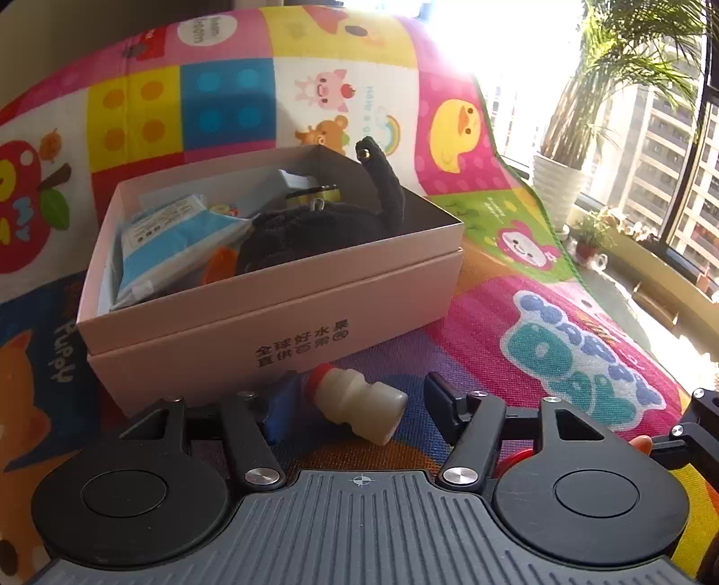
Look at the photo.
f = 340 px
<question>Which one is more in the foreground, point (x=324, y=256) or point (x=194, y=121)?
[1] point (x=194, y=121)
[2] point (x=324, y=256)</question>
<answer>2</answer>
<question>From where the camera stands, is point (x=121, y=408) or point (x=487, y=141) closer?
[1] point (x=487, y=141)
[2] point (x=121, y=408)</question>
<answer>2</answer>
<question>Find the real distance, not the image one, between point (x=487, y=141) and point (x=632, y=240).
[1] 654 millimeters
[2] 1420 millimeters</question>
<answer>2</answer>
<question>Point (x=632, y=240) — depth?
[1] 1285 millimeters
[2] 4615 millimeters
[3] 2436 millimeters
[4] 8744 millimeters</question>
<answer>1</answer>
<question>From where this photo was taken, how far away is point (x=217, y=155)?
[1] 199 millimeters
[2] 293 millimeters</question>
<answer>2</answer>
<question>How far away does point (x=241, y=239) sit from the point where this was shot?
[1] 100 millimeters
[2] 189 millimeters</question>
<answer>2</answer>
